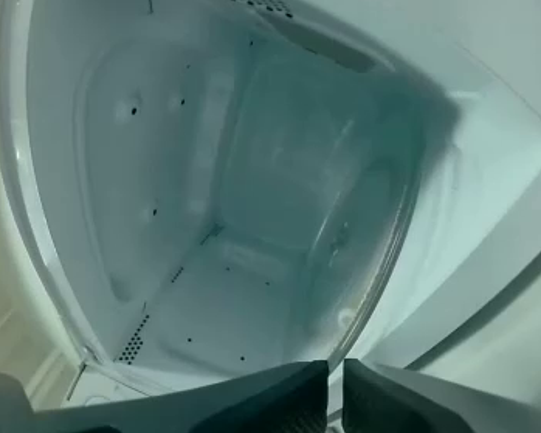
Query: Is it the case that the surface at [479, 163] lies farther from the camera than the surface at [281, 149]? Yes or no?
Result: no
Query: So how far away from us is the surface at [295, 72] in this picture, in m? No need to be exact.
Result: 0.28 m
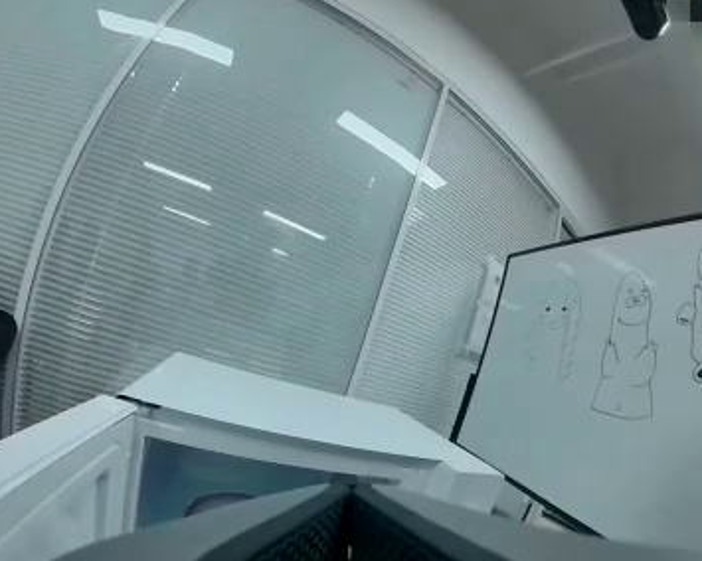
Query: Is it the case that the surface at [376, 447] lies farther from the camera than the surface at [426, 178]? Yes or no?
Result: no
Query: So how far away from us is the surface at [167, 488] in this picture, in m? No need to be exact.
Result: 0.35 m
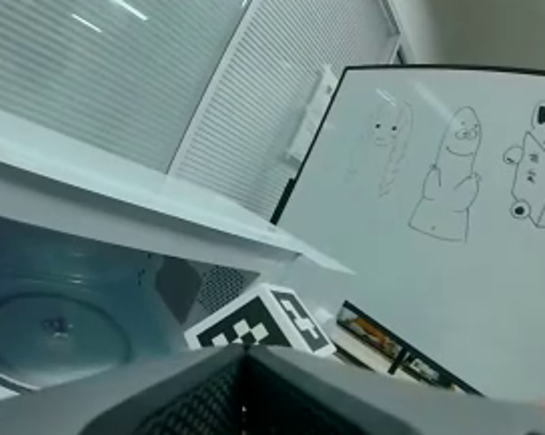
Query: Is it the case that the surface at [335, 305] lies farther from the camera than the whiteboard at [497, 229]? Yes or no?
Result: no
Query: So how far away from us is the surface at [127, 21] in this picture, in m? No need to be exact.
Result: 0.68 m
